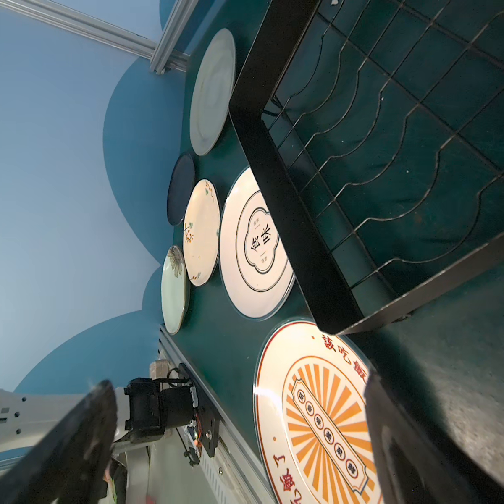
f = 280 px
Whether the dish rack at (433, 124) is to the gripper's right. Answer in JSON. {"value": true}
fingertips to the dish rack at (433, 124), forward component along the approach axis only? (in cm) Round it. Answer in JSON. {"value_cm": 15}
